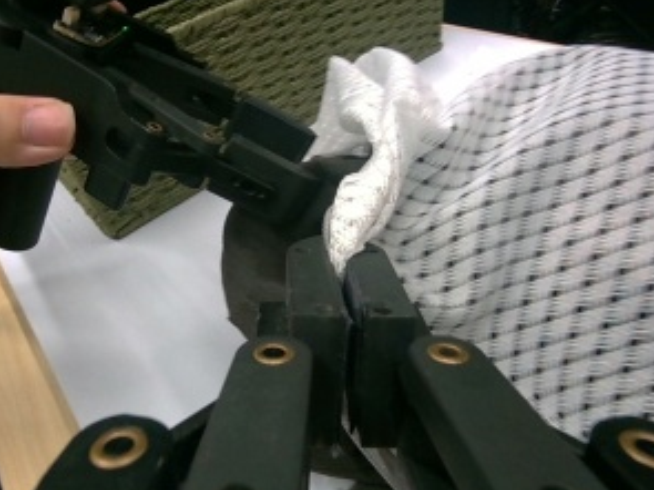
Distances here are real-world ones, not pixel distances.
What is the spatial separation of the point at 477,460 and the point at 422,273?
0.332 feet

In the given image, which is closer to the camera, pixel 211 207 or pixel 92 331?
pixel 92 331

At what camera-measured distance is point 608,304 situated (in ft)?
0.426

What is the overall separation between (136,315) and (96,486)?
0.262 m

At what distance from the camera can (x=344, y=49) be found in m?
0.417

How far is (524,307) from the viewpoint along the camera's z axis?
0.146 meters

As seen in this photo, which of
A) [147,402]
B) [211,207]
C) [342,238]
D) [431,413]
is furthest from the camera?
[211,207]

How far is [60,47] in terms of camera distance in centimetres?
14.7

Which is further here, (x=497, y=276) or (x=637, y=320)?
(x=497, y=276)

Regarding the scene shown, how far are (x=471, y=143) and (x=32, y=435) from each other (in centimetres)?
27.3

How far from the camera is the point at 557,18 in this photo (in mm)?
1773

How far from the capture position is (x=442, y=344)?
2.91 inches

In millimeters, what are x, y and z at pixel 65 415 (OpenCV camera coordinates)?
(-150, 98, 263)

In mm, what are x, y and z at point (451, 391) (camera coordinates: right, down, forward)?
(16, 19, 63)

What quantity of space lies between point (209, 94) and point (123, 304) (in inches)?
6.41

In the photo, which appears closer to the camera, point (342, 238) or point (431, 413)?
point (431, 413)

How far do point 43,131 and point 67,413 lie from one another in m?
0.189

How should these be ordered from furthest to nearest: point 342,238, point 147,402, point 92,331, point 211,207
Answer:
1. point 211,207
2. point 92,331
3. point 147,402
4. point 342,238

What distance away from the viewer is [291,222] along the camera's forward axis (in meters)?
0.183

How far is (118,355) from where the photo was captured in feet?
0.883

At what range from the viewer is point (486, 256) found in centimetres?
15.3

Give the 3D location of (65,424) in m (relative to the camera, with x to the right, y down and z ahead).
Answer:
(-0.148, 0.102, 0.260)

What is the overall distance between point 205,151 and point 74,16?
6.2 cm
